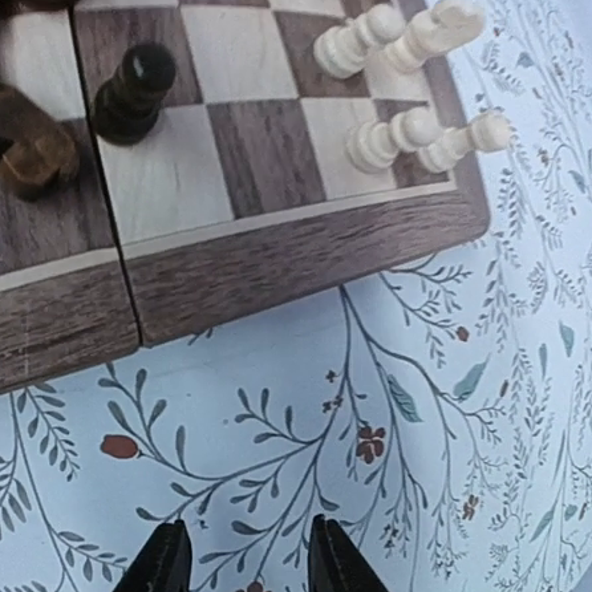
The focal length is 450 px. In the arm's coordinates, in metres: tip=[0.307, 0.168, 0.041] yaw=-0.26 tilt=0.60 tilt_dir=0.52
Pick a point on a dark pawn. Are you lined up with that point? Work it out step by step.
Dark pawn: at (128, 100)
Where the gripper would land if it went straight down: (186, 478)
Gap right in the picture ≈ -0.025 m
Gap up in the picture ≈ 0.093 m
Picture right, in the arm's axes = (cos(yaw), sin(yaw)) = (cos(-0.26), sin(-0.26)) = (0.966, -0.257)
Picture up, in the arm's axes = (-sin(yaw), cos(yaw)) = (0.257, 0.966)
Move = gap right × picture right + gap up × picture up = -0.025 × (0.966, -0.257) + 0.093 × (0.257, 0.966) = (0.000, 0.096) m
Goal = tip + move = (0.307, 0.168) + (0.000, 0.096) = (0.307, 0.264) m
Length of the move = √(0.000² + 0.096²) = 0.096 m
Lined up (within 0.02 m)? 0.096 ≥ 0.02, so no
